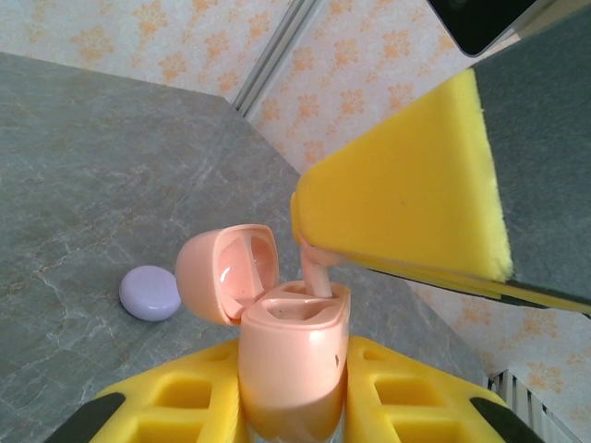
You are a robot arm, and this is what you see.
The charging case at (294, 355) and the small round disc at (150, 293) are 25 centimeters apart.
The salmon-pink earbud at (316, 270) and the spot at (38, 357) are 23 centimeters apart.
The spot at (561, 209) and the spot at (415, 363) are 4 centimeters apart.
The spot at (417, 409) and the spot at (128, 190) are 39 centimeters apart.
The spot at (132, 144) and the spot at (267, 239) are 41 centimeters apart.
